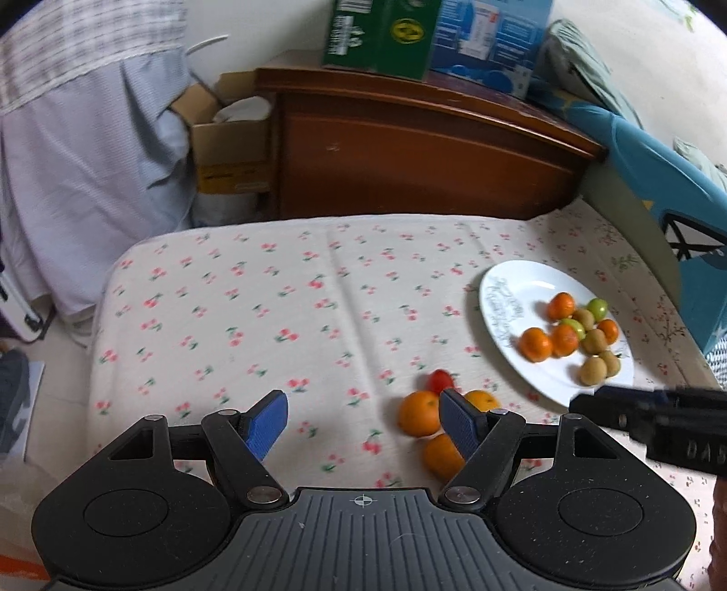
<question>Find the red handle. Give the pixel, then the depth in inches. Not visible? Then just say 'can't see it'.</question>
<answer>can't see it</answer>
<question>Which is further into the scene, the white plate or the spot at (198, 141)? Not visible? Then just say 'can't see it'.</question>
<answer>the spot at (198, 141)</answer>
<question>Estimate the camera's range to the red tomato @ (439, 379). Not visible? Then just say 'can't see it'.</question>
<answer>9.6 in</answer>
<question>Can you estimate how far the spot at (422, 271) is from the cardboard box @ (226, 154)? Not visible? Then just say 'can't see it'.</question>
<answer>14.6 in</answer>
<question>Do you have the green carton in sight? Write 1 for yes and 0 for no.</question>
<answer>1</answer>
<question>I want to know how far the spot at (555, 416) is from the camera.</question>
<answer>10.0 in</answer>
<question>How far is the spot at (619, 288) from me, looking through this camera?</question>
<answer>14.3 in</answer>
